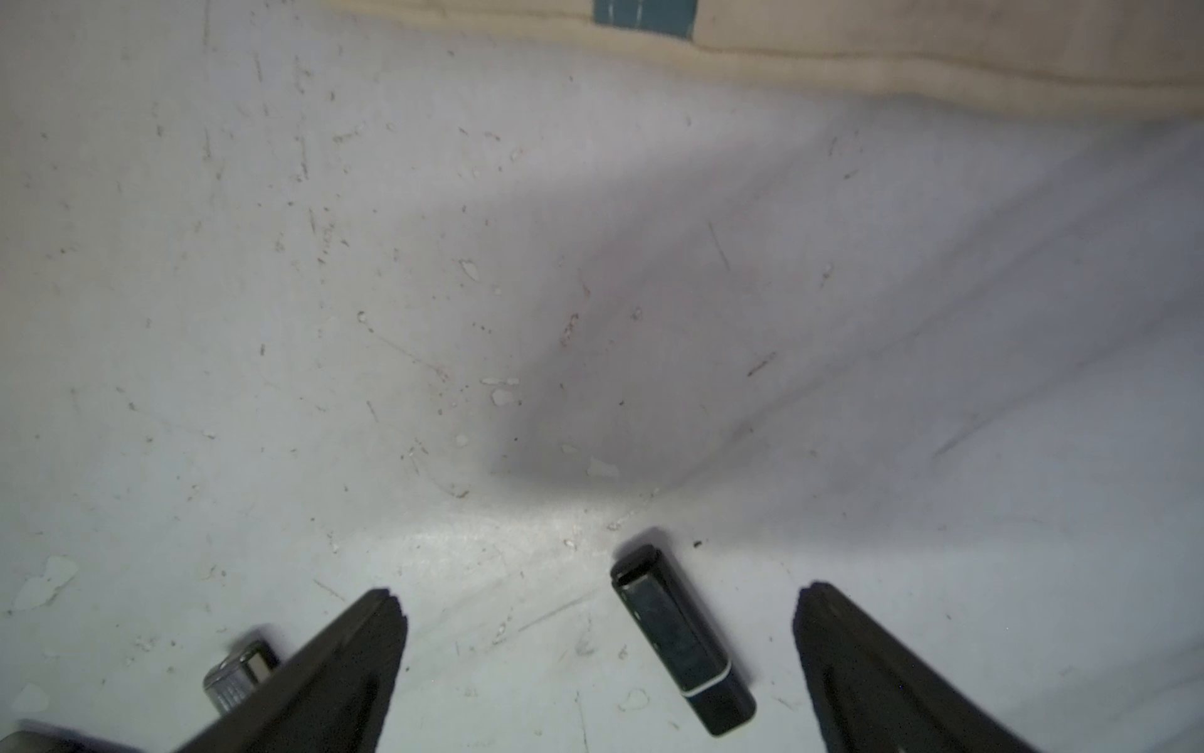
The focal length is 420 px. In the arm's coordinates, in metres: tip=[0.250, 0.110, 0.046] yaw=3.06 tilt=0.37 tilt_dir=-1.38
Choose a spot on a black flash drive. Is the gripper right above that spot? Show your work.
Black flash drive: at (646, 584)
Where the gripper would land: (609, 534)
Gap right in the image ~ 0.012 m
Gap up in the image ~ -0.009 m
Image right, in the arm's axes = (cos(yaw), sin(yaw)) = (cos(3.06), sin(3.06)) = (-0.997, 0.082)
Image up, in the arm's axes = (-sin(yaw), cos(yaw)) = (-0.082, -0.997)
Move = gap right * image right + gap up * image up = 0.012 * (-0.997, 0.082) + (-0.009) * (-0.082, -0.997) = (-0.011, 0.010) m
New position = tip + move = (0.250, 0.110) + (-0.011, 0.010) = (0.239, 0.120) m
Distance to move = sqrt((-0.011)**2 + 0.010**2) = 0.015 m
Lined up (within 0.02 m)? 0.015 < 0.02, so yes
